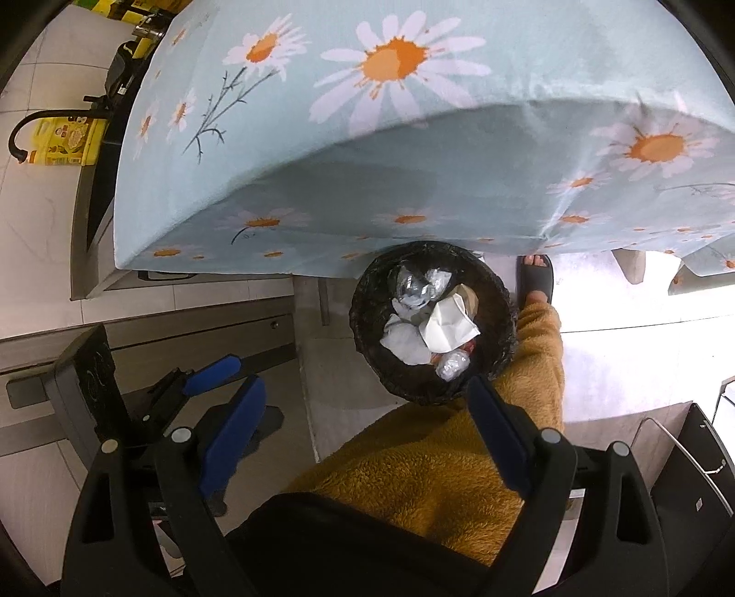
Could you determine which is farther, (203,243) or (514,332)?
(514,332)

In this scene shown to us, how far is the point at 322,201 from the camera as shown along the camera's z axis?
0.434 feet

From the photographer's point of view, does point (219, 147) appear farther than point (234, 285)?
No

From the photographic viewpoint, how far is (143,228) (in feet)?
0.48

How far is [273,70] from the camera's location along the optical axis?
3.13 inches

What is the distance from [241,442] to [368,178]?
10.9 centimetres

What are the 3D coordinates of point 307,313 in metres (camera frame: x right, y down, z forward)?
(-0.236, 0.038, 1.159)

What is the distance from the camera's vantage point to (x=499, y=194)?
0.12 meters

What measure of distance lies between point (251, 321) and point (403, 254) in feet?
2.46

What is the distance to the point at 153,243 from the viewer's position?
0.15 meters

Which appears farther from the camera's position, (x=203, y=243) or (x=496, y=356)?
(x=496, y=356)

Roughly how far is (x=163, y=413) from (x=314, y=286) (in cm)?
97.6

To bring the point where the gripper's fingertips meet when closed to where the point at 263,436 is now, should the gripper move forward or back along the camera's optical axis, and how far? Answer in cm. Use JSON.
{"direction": "forward", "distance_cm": 2.0}

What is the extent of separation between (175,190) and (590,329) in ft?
3.37

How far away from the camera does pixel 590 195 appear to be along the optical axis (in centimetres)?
10.8

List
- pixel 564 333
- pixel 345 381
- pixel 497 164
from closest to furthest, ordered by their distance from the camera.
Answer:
pixel 497 164 < pixel 564 333 < pixel 345 381

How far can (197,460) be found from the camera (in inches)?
2.43

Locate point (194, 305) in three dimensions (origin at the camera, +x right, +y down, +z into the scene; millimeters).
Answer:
(-528, 3, 765)

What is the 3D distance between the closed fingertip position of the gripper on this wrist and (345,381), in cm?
103.4

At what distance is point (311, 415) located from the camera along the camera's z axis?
4.069 ft

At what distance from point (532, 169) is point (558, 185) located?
0.092 feet

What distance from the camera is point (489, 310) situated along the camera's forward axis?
408 mm

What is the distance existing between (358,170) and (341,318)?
3.288 ft

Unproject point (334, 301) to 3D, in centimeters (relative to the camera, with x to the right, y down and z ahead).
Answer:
(-11.5, -1.3, 109.3)

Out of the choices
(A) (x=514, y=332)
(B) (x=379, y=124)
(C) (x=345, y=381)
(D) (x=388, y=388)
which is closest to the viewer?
(B) (x=379, y=124)

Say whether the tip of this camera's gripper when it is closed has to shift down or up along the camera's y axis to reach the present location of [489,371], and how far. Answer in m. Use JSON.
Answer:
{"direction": "down", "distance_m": 0.058}

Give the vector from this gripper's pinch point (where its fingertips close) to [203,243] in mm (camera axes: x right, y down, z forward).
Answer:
(-124, -83, 58)
